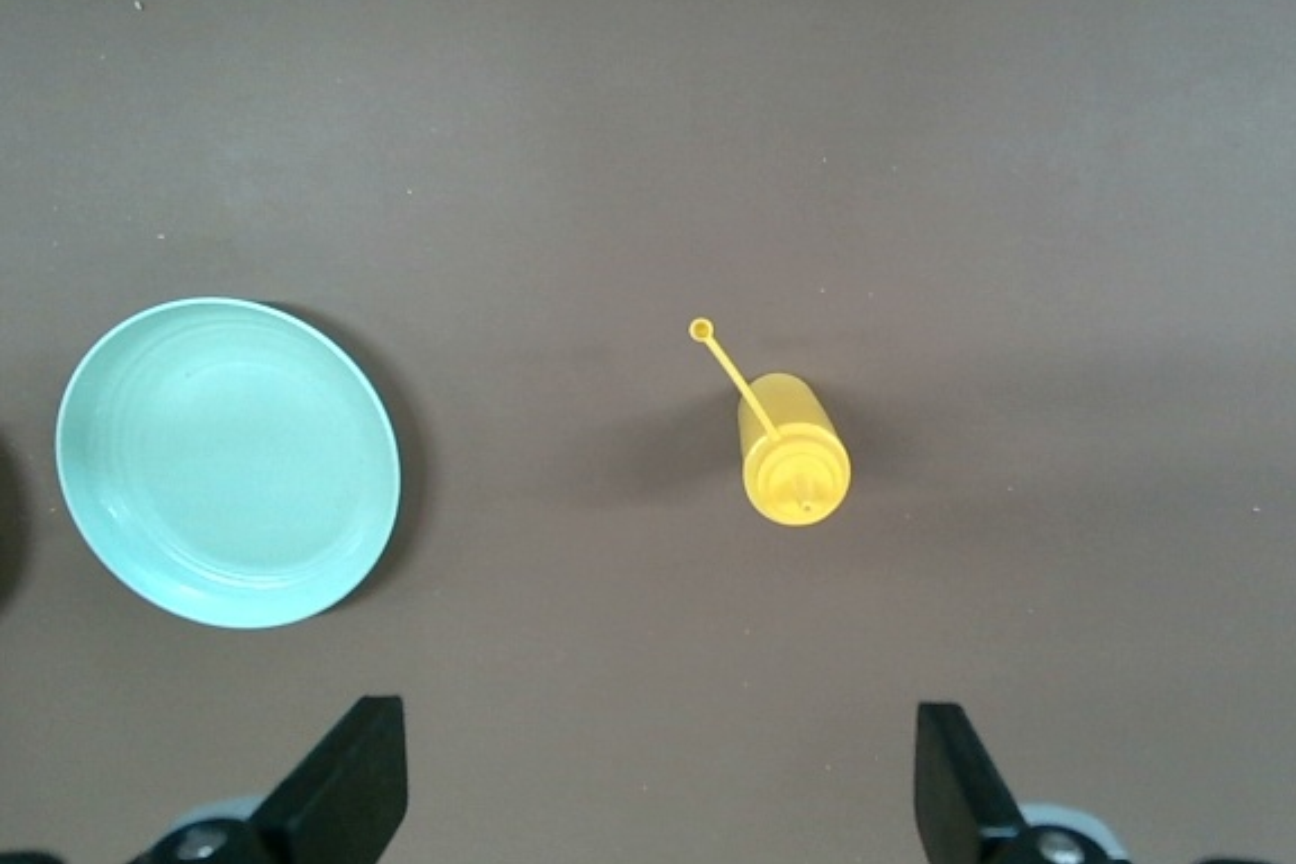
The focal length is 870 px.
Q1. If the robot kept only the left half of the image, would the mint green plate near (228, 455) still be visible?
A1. yes

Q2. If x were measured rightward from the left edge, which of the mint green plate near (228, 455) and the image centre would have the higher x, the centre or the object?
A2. the centre

